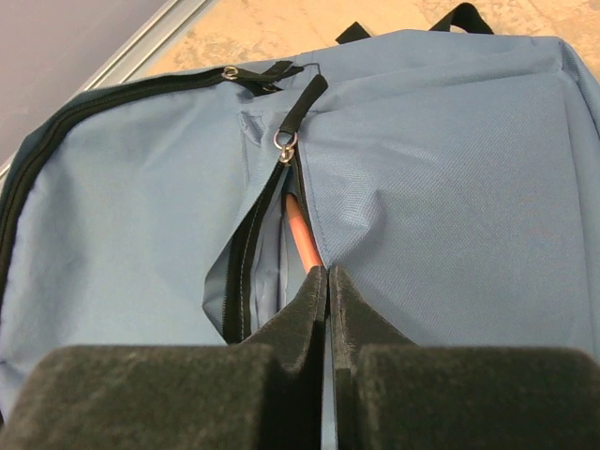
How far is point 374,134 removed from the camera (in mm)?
225

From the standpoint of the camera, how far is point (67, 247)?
29.3 cm

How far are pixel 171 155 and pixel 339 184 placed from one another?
0.458 ft

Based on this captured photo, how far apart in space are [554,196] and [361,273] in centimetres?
11.6

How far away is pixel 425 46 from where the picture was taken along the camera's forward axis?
10.66 inches

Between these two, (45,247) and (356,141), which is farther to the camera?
(45,247)

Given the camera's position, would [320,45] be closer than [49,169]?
No

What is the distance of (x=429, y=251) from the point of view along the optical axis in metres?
0.20

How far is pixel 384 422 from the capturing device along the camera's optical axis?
30 mm

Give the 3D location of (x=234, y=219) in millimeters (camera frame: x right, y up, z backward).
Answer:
(-42, 3, -269)

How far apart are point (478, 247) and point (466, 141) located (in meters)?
0.06

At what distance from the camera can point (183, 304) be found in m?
0.28

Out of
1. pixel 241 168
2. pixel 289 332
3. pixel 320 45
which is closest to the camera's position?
pixel 289 332

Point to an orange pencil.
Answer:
[300,230]

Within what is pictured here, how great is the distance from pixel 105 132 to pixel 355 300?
254mm

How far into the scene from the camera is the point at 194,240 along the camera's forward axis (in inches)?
11.11

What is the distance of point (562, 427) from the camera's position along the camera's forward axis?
29mm

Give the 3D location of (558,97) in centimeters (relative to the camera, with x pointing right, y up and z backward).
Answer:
(14.9, 7.4, -22.4)
